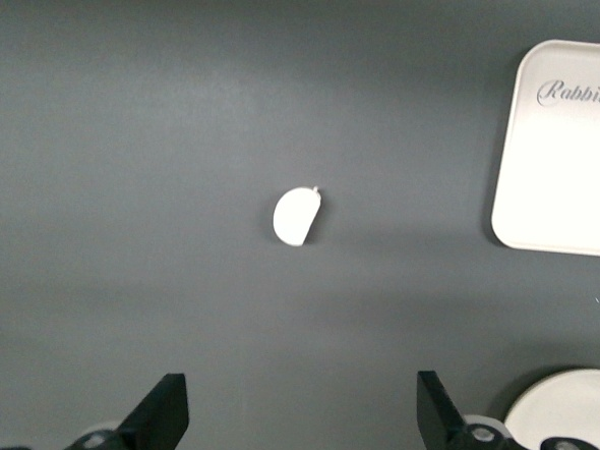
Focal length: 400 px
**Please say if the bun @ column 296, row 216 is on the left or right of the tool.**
It's left for the bun @ column 296, row 216.

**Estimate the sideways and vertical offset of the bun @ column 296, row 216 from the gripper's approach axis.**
Go 2.5 cm to the left and 7.4 cm up.

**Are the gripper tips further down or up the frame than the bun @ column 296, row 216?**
The gripper tips are further down in the frame.

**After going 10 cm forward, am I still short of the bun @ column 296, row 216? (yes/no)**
Yes.

